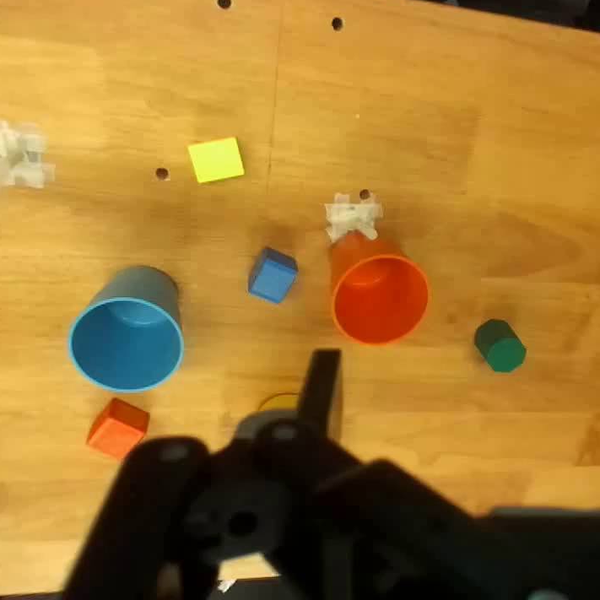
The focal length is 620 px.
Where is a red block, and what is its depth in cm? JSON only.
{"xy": [118, 429], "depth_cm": 53.5}
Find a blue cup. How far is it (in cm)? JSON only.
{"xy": [126, 339], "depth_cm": 49.8}
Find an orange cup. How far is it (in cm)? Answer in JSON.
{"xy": [376, 280], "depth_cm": 55.2}
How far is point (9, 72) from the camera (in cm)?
42.5
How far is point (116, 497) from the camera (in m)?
0.10
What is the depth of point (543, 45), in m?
0.49
